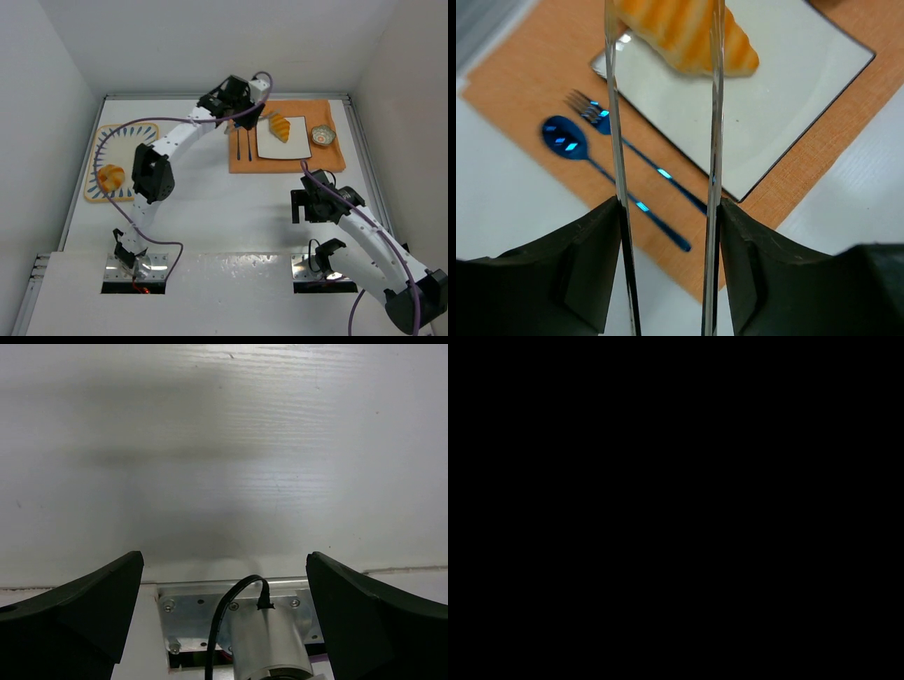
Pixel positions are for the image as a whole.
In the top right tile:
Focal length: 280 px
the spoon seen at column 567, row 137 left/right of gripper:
Left
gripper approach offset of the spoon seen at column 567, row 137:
147 mm
